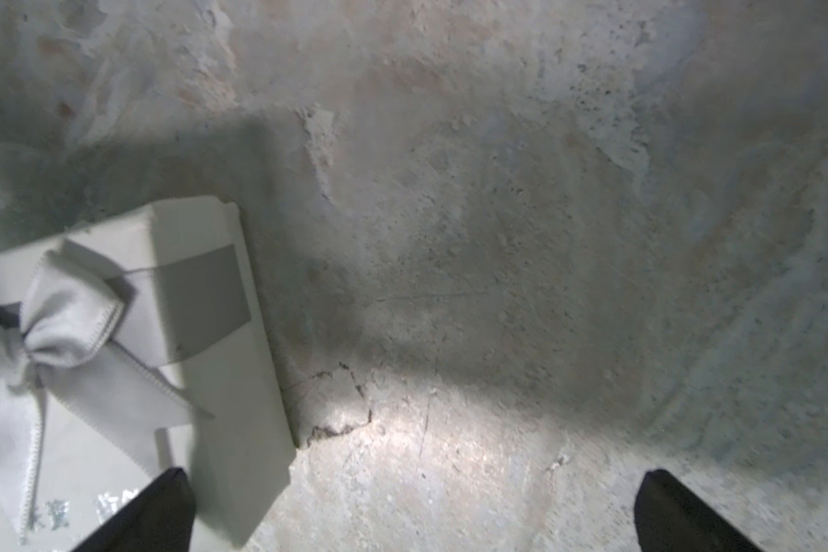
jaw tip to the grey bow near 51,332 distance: 8.4 cm
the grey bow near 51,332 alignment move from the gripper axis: 7.7 cm to the left, 2.9 cm up
